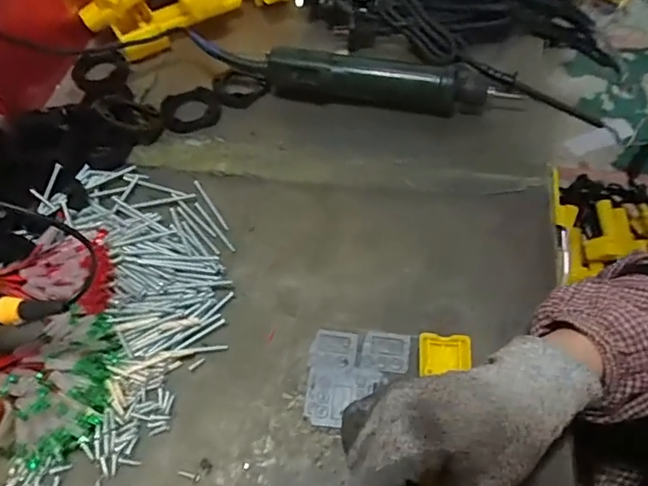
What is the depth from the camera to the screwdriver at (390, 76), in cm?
51.6
